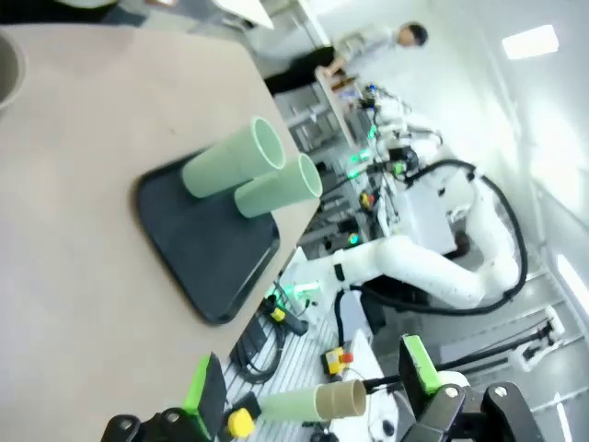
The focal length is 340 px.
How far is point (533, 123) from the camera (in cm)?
284.0
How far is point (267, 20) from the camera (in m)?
1.383
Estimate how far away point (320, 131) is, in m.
3.561
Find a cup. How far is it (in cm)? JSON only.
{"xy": [252, 152], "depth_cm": 47.3}
